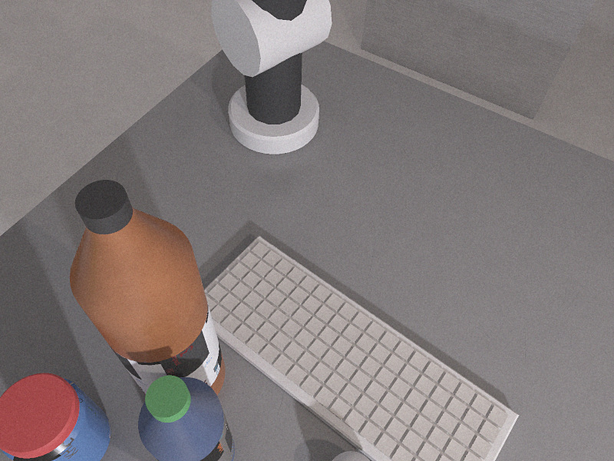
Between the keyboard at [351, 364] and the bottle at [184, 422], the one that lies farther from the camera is the keyboard.
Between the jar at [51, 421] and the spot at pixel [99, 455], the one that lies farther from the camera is the spot at pixel [99, 455].
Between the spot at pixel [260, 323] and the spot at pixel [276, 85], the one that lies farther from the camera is the spot at pixel [276, 85].
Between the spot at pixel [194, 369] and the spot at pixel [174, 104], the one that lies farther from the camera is the spot at pixel [174, 104].
